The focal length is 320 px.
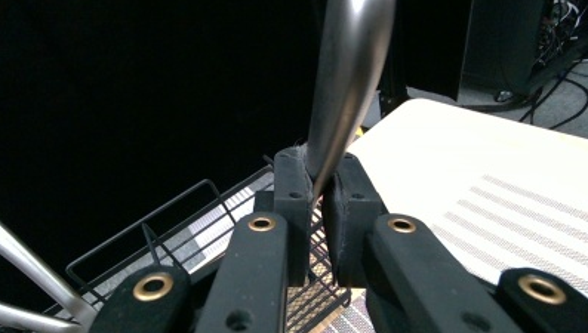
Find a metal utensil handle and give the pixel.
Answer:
[344, 76]

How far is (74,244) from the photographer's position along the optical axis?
92.6cm

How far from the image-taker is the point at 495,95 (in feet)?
4.624

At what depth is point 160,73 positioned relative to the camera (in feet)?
2.922

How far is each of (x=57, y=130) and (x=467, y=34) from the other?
129.4 centimetres

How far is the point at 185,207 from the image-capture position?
1082 mm

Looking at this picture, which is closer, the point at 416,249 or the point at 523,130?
the point at 416,249

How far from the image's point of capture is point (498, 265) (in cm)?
28.2

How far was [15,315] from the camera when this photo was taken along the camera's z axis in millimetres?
199

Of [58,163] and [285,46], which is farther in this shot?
[285,46]

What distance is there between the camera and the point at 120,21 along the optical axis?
781 millimetres

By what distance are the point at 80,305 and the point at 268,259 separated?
0.219 meters

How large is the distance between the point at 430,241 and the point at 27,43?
92.3cm

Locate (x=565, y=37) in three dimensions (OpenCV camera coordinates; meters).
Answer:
(1.110, -0.528, 1.332)

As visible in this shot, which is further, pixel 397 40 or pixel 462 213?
pixel 397 40

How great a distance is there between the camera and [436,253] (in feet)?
0.209

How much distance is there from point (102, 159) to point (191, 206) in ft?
1.048

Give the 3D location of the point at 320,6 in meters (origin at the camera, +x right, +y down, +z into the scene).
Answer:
(0.093, -0.561, 1.121)
